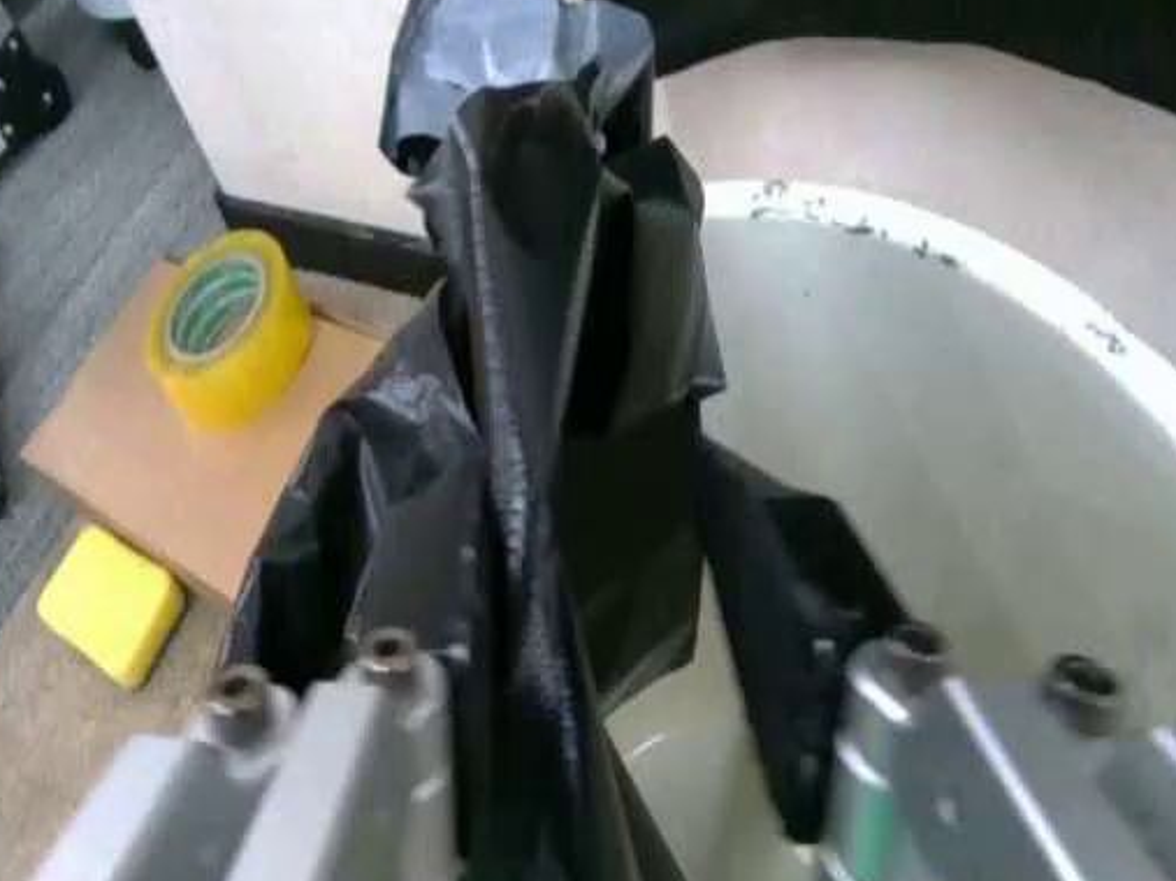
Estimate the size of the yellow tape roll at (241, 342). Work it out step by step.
Physical size ~ 12.9 cm
Endpoints: (183, 268), (280, 392)
Apparent size = sqrt((280 - 183)**2 + (392 - 268)**2) = 157 px
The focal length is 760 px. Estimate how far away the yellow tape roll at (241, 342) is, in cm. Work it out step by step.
Distance = focal length * physical size / apparent size = 760 * 12.9 / 157 = 62.4 cm
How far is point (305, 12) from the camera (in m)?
0.51
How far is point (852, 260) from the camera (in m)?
0.22
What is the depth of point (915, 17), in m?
0.30
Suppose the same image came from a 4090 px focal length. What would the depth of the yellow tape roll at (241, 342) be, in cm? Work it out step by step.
Distance = focal length * physical size / apparent size = 4090 * 12.9 / 157 = 336.1 cm
